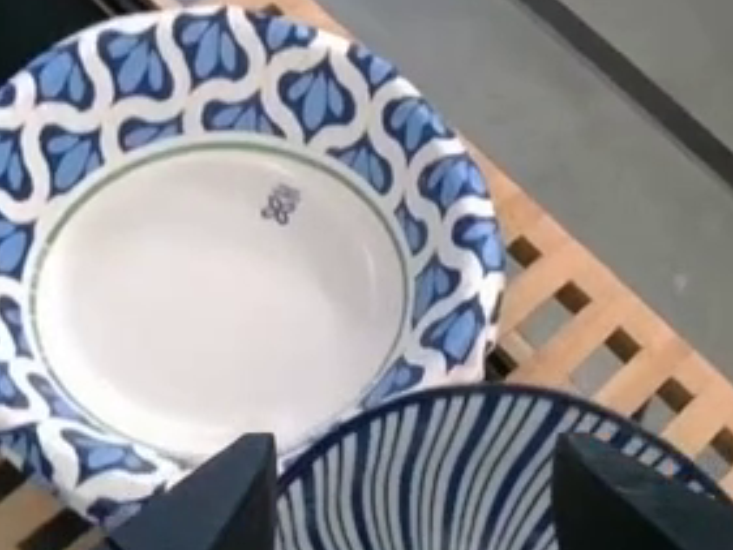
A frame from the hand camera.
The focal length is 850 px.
Input: In this photo, does the surface at [196, 486] lie less than 140 millimeters from the point the shot was taken from? Answer yes or no.
Output: yes
Input: In the actual world, the surface at [110, 452] is how far from the surface at [152, 371], in millimetres? Digits only.
Output: 55
Input: Work out how far the surface at [684, 11] is from the camera's viewpoint. Answer in millimetres. Digits only.
Output: 1938
Input: In terms of depth, which comes first from the camera: the surface at [152, 371] or the surface at [637, 118]?
Output: surface at [152, 371]
Input: Which is further into the scene, the surface at [183, 407] or the surface at [110, 452]?
Output: surface at [183, 407]
Input: Would you say the surface at [410, 522] sits under 85 millimeters away from the camera? Answer yes or no.
Output: no
